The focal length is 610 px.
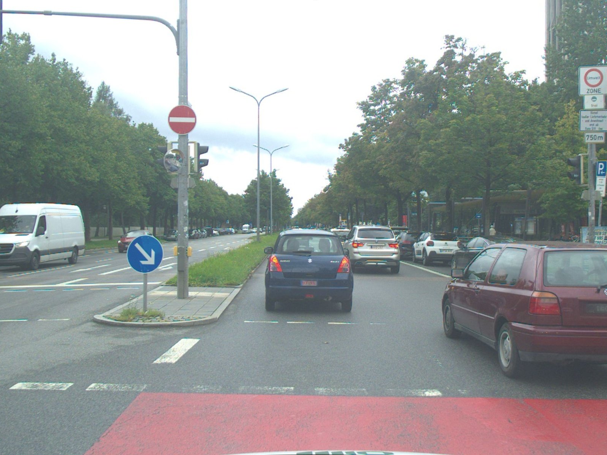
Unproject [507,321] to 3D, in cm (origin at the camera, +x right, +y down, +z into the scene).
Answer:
(217, 96, 651)

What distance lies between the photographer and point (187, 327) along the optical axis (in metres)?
9.67

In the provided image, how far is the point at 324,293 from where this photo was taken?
10.8 metres

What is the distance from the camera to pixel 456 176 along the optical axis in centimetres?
2859

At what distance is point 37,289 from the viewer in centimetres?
1597

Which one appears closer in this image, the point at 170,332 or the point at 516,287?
the point at 516,287

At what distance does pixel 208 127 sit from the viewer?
1269cm

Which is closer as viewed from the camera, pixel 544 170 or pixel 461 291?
pixel 461 291

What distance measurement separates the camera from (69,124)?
42.1 metres

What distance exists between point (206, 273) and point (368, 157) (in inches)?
1368

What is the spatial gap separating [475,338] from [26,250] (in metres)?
19.8

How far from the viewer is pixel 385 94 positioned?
4850 centimetres

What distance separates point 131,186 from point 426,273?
133 feet

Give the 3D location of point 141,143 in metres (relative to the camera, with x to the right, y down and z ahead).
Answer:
(-17.26, -8.53, 65.40)

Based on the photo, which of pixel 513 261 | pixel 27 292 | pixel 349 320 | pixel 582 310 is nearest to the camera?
pixel 582 310

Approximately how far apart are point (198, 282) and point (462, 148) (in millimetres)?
16007

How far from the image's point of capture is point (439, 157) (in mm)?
25625

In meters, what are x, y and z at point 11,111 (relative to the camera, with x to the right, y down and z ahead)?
(-14.97, -5.66, 31.58)

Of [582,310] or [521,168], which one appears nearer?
[582,310]

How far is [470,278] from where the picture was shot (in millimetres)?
8280

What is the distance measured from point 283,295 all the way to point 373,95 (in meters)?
40.1

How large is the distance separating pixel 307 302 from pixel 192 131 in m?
4.18

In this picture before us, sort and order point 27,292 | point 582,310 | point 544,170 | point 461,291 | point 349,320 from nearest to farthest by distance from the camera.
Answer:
point 582,310 < point 461,291 < point 349,320 < point 27,292 < point 544,170
